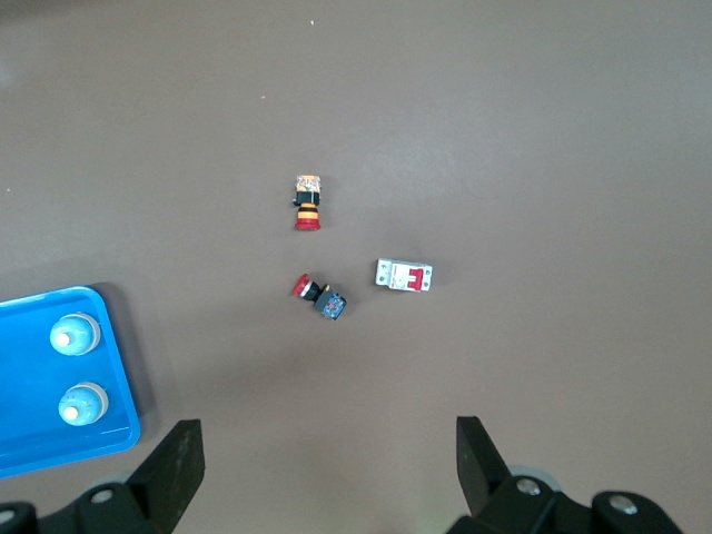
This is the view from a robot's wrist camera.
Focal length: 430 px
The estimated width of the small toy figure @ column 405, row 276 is 3.9 centimetres.
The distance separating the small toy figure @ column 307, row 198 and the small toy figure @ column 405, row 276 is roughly 17.9 centimetres.
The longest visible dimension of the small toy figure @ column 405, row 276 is 7.9 centimetres.
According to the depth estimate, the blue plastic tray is 66.9 centimetres from the camera.
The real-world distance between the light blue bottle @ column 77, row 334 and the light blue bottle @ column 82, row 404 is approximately 10.3 centimetres.
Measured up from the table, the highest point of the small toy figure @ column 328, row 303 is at 3.2 centimetres.
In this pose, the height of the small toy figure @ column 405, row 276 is 6.6 centimetres.
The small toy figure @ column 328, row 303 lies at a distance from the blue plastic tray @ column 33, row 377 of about 48.3 centimetres.
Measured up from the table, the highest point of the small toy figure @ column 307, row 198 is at 2.7 centimetres.
